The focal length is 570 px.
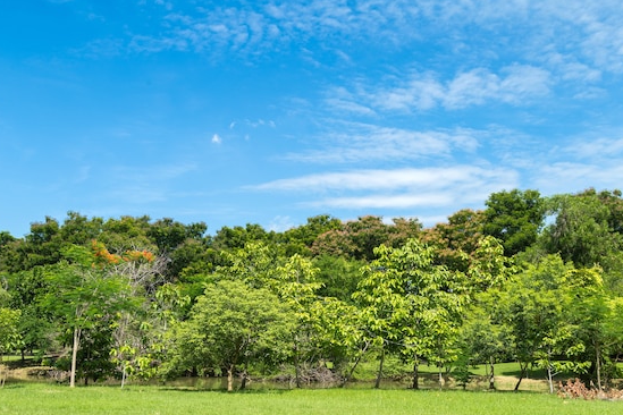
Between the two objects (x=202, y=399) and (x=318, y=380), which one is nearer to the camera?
(x=202, y=399)

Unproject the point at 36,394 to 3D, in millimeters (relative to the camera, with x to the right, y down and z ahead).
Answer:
(-10330, 7030, 21502)

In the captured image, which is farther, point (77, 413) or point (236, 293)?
point (236, 293)

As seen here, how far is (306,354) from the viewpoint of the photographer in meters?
29.3

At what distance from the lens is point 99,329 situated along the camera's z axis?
98.2 ft

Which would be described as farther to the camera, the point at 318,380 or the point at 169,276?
the point at 169,276

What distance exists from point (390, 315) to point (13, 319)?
21074mm

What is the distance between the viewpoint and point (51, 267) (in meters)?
42.8

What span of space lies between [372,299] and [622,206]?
120 feet

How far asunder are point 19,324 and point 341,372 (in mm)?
22040

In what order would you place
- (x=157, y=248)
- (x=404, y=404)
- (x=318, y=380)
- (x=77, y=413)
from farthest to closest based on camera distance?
(x=157, y=248) → (x=318, y=380) → (x=404, y=404) → (x=77, y=413)

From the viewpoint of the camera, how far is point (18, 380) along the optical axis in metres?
37.2

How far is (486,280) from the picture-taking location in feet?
114

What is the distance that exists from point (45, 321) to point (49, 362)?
494cm

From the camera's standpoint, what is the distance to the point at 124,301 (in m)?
29.1

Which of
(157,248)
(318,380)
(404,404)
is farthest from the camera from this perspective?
(157,248)

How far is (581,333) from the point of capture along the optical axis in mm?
26039

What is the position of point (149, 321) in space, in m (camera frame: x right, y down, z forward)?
(-9.11, 6.41, 32.04)

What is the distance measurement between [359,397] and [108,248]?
36.7m

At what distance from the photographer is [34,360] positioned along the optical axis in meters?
44.1

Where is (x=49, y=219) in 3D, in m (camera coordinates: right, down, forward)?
(-26.92, 1.24, 58.95)

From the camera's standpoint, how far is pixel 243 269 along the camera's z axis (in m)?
33.1

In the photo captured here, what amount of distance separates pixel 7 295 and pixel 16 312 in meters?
3.78
